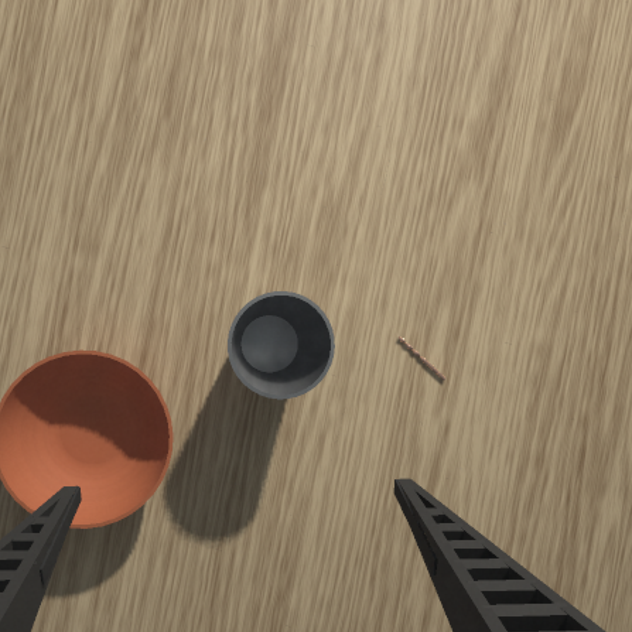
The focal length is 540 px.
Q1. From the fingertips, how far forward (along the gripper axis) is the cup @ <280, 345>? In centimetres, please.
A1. approximately 30.3 centimetres

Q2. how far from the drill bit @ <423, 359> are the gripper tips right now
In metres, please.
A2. approximately 0.358 metres

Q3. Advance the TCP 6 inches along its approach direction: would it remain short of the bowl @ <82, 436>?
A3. yes

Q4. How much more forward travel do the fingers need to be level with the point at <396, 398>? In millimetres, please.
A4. approximately 296 millimetres

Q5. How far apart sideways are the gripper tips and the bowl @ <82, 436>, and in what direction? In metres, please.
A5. left 0.131 metres

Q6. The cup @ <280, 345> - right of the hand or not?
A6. yes

